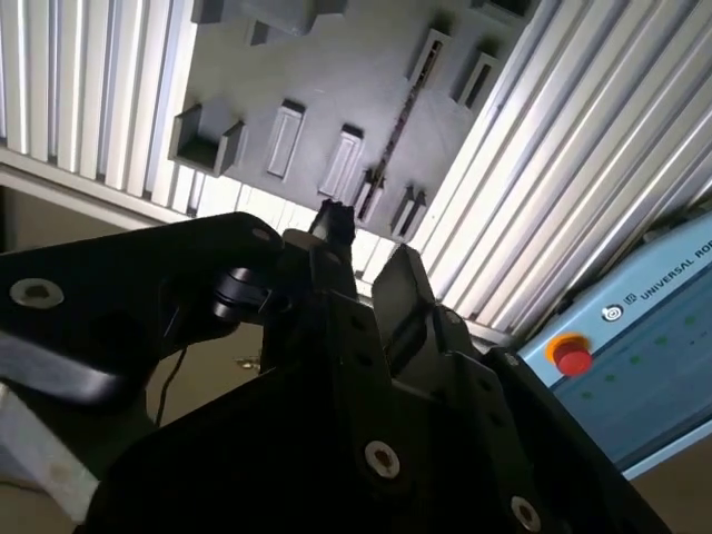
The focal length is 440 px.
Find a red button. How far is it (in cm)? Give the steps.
Location: (572, 356)
Endpoints: (556, 362), (590, 354)
Size in pixels = √((590 − 556)² + (362 − 354)²) = 35 px
True size ≈ 2.8 cm
Distance from the camera = focal length × true size ÷ size in pixels = 440 × 2.8 ÷ 35 = 35.2 cm
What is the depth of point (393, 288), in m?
0.14
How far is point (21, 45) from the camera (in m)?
0.32
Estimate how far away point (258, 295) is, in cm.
10.5
